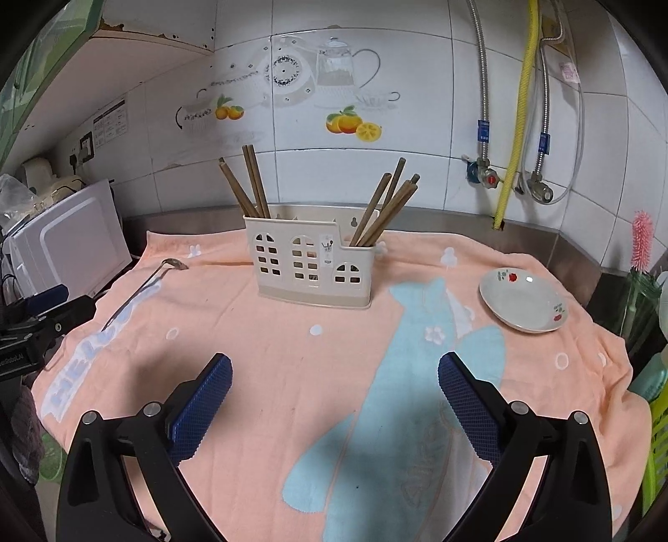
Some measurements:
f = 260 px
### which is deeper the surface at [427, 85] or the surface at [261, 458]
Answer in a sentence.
The surface at [427, 85], it's more distant.

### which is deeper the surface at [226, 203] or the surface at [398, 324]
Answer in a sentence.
The surface at [226, 203], it's more distant.

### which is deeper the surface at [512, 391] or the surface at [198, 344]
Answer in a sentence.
The surface at [198, 344], it's more distant.

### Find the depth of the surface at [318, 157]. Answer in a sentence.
The camera is 0.437 m from the surface at [318, 157].

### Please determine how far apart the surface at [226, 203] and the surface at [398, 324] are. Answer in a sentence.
It comes to 0.427 m.

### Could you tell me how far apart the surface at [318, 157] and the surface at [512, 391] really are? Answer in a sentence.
I get 0.489 m.

